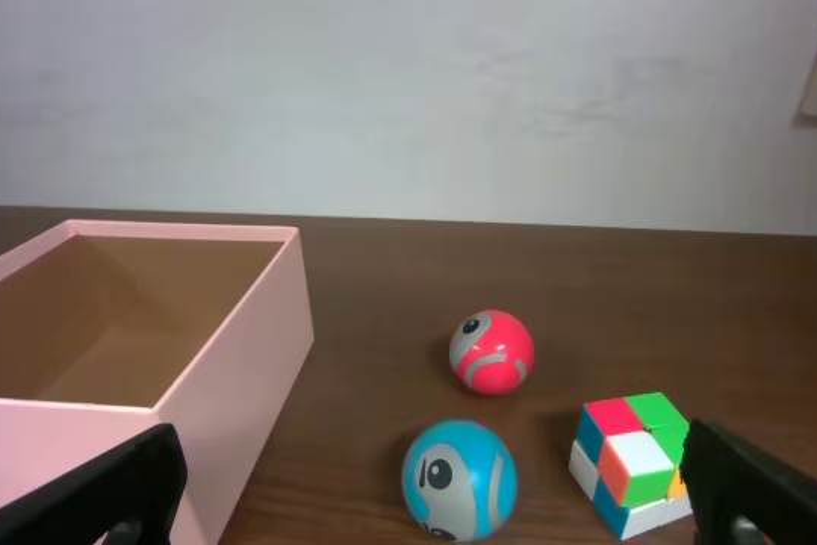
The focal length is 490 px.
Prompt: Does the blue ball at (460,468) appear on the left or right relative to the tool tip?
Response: right

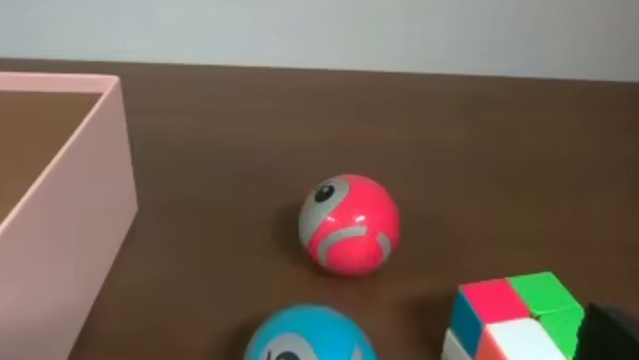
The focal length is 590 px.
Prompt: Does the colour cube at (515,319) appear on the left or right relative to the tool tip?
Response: right

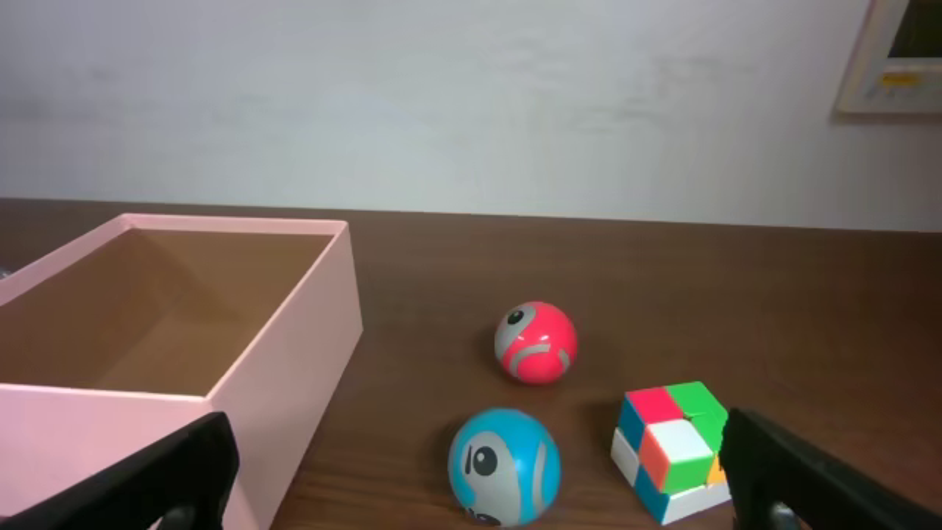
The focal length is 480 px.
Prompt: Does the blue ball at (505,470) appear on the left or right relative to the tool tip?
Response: right

